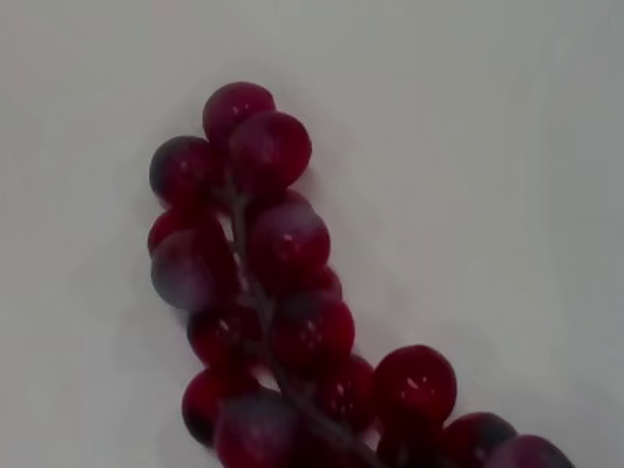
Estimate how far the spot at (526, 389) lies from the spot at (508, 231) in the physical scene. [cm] About 3.3 cm.
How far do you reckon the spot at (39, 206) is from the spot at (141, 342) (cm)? About 3.7 cm.
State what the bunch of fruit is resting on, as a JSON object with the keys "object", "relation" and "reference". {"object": "bunch of grapes", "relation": "on", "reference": "pale surface"}
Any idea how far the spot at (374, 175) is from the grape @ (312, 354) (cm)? About 4.4 cm.
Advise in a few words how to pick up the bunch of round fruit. Grip gently, without squeezing the fruit
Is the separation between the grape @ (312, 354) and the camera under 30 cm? Yes.
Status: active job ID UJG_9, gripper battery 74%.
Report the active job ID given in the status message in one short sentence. The active job ID is UJG_9.
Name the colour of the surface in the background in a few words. Pale grey or off-white
